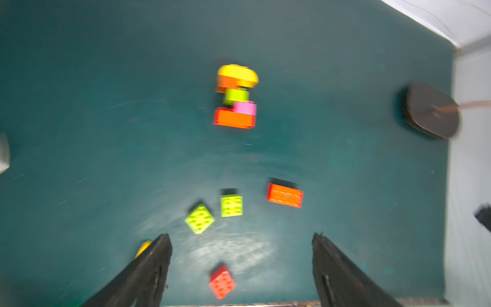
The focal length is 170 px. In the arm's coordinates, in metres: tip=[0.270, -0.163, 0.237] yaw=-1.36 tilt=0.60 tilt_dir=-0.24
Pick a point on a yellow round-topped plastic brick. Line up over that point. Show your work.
Yellow round-topped plastic brick: pixel (241, 73)
Going straight down, the gripper lands at: (207, 186)
Offset right in the picture ≈ 0.054 m
Offset up in the picture ≈ 0.188 m
Picture right, in the arm's axes = (cos(yaw), sin(yaw)) = (cos(-1.36), sin(-1.36)) = (0.209, -0.978)
Picture up, in the arm's axes = (-sin(yaw), cos(yaw)) = (0.978, 0.209)
Move = offset right × picture right + offset up × picture up = 0.054 × (0.209, -0.978) + 0.188 × (0.978, 0.209) = (0.195, -0.014) m
New position = tip + move = (0.270, -0.163) + (0.195, -0.014) = (0.465, -0.177) m
Distance to move = √(0.195² + (-0.014)²) = 0.196 m
Lined up already (within 0.02 m)? 0.196 ≥ 0.02, so no
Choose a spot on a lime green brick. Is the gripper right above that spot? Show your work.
Lime green brick: pixel (200, 219)
Going straight down, the gripper lands at: (207, 186)
Offset right in the picture ≈ -0.013 m
Offset up in the picture ≈ -0.046 m
Picture right, in the arm's axes = (cos(yaw), sin(yaw)) = (cos(-1.36), sin(-1.36)) = (0.209, -0.978)
Picture up, in the arm's axes = (-sin(yaw), cos(yaw)) = (0.978, 0.209)
Move = offset right × picture right + offset up × picture up = -0.013 × (0.209, -0.978) + (-0.046) × (0.978, 0.209) = (-0.048, 0.003) m
New position = tip + move = (0.270, -0.163) + (-0.048, 0.003) = (0.222, -0.160) m
Distance to move = √((-0.048)² + 0.003²) = 0.048 m
Lined up (within 0.02 m)? 0.048 ≥ 0.02, so no
